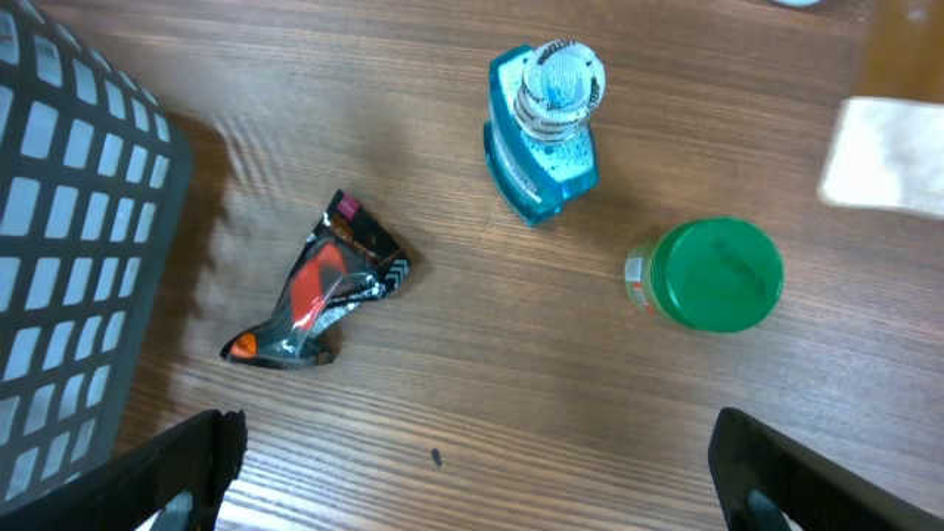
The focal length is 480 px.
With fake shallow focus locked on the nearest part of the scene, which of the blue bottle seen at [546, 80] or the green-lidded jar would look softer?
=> The green-lidded jar.
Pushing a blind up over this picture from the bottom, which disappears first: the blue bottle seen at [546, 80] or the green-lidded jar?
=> The green-lidded jar.
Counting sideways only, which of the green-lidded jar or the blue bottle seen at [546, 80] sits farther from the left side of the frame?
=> The green-lidded jar.
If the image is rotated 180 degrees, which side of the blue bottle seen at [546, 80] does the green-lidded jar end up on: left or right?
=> Left.
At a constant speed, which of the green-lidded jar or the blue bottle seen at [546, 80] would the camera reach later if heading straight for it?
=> The green-lidded jar.
